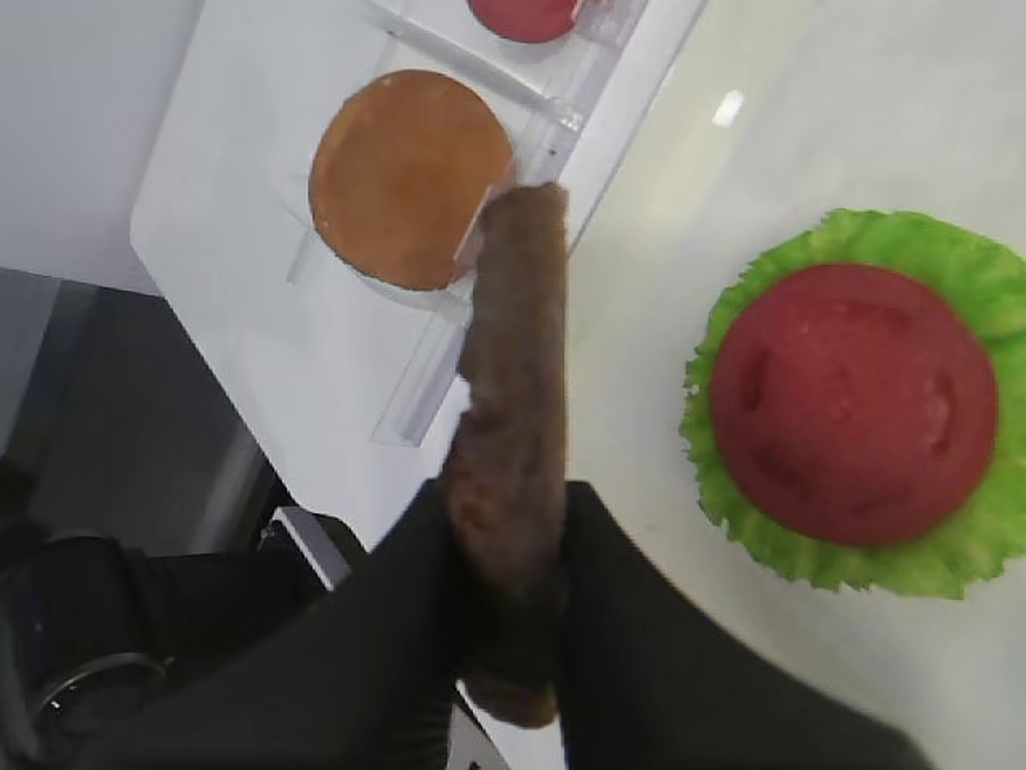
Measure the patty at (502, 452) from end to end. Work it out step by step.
Actual size: about 7.5 cm
Endpoints: (502, 193), (502, 719)
Apparent size = 719 - 193 = 526 px
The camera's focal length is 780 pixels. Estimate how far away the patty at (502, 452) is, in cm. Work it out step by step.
Distance = focal length * actual size / apparent size = 780 * 7.5 / 526 = 11.1 cm
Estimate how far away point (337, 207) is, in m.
0.324
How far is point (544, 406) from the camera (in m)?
0.101
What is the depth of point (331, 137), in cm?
31.4
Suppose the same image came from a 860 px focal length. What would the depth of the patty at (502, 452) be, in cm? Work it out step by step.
Distance = focal length * actual size / apparent size = 860 * 7.5 / 526 = 12.3 cm
